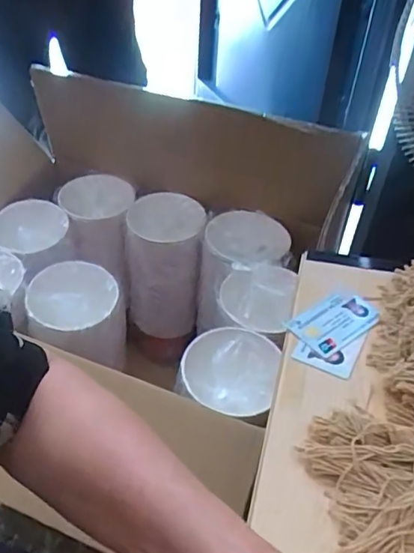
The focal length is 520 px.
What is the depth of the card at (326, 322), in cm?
51.7
